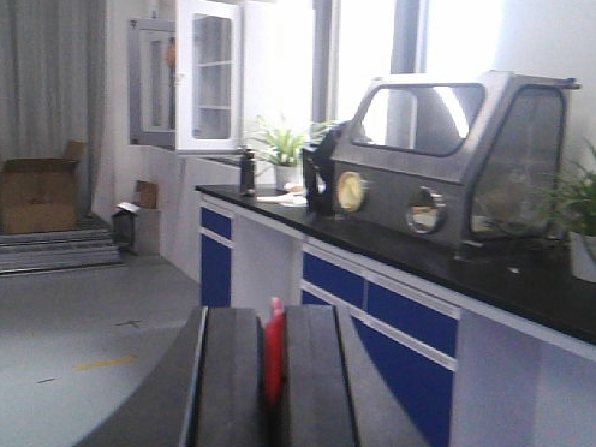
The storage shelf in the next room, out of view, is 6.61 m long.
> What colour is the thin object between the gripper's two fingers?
Red
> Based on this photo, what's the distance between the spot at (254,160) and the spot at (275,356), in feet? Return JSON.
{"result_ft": 8.7}
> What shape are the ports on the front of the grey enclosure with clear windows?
The ports are round.
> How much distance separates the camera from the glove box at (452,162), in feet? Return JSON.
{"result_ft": 5.8}
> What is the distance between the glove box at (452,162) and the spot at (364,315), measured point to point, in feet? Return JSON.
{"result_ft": 1.8}
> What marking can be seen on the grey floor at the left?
A yellow-orange stripe
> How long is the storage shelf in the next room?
The storage shelf in the next room is 6.61 m long.
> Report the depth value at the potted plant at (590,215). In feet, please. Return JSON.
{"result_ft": 5.1}
